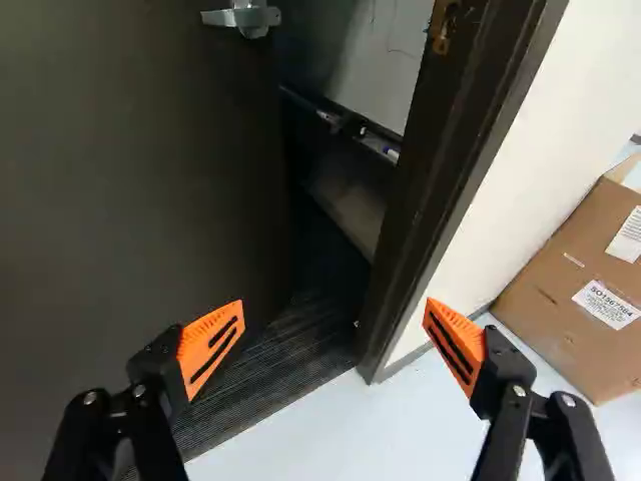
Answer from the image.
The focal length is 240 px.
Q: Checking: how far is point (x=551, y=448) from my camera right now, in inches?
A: About 3.8 in
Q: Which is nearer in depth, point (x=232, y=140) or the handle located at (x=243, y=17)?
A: The handle located at (x=243, y=17)
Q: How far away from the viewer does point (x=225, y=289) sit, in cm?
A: About 73.2 cm
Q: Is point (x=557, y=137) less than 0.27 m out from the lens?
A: No
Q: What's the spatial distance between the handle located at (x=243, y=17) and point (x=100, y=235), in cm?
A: About 45.8 cm
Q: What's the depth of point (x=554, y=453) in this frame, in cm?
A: About 9.5 cm
